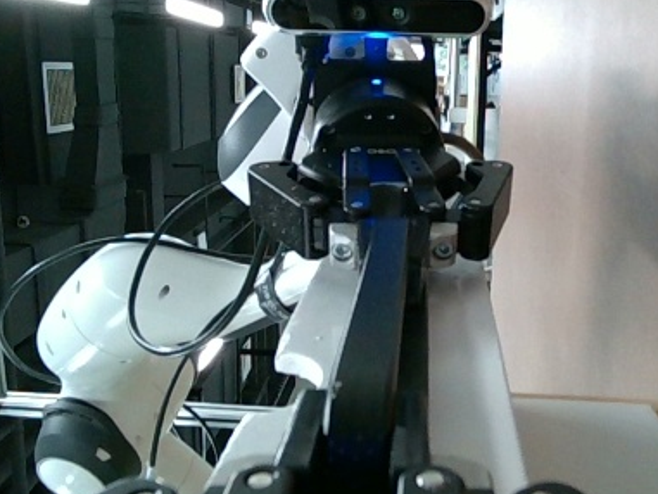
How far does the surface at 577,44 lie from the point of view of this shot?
~24.9 inches
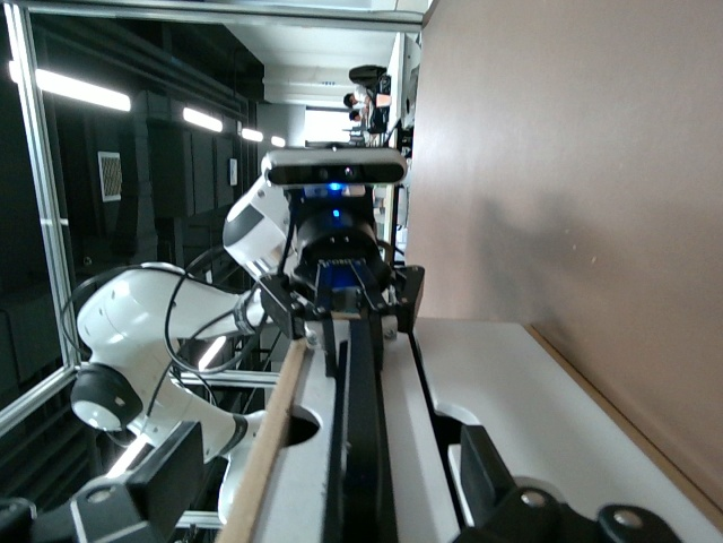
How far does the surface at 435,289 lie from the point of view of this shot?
~34.3 inches
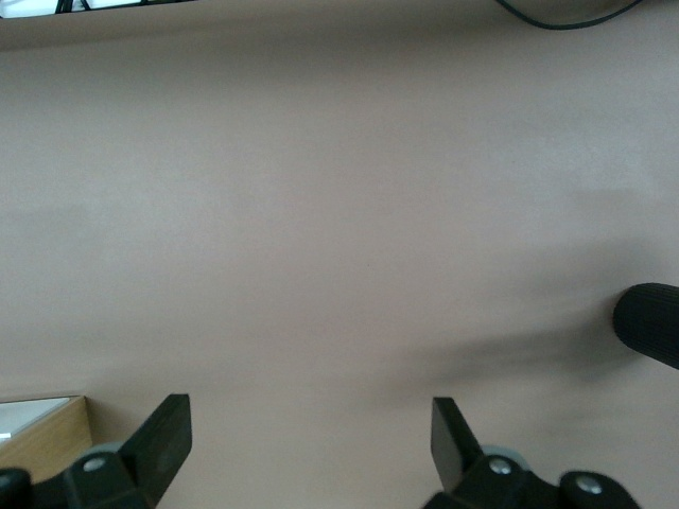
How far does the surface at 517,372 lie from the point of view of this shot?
~22.5 inches
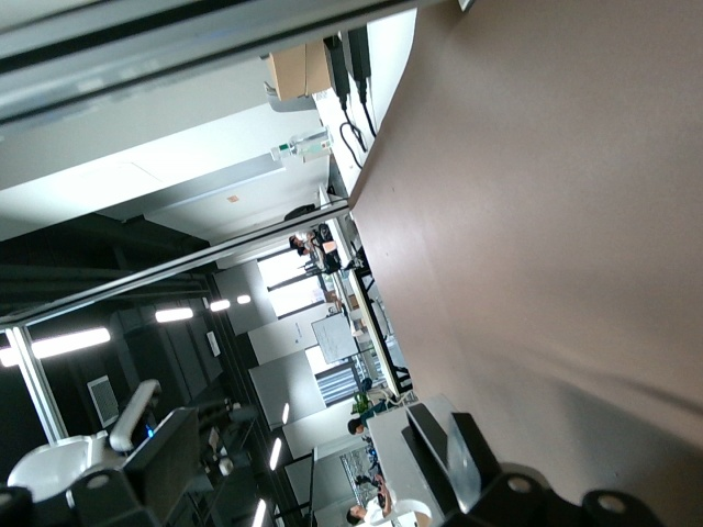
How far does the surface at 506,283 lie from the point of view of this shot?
~17.3 inches
